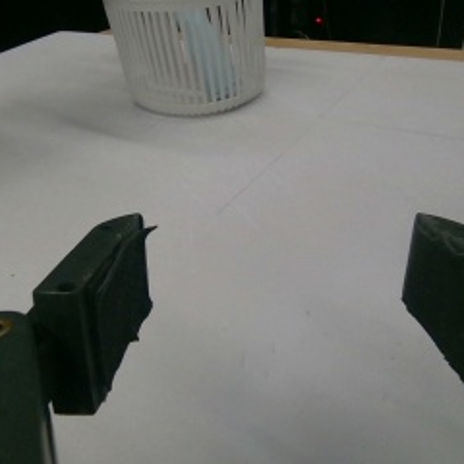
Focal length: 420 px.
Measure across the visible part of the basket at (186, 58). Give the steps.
True span ≈ 11.6 cm
Edge pixels: (120, 58), (263, 58)
Span in the image = 263 - 120 = 143 px
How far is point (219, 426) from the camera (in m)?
0.144
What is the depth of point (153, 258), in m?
0.213
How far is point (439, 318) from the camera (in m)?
0.089
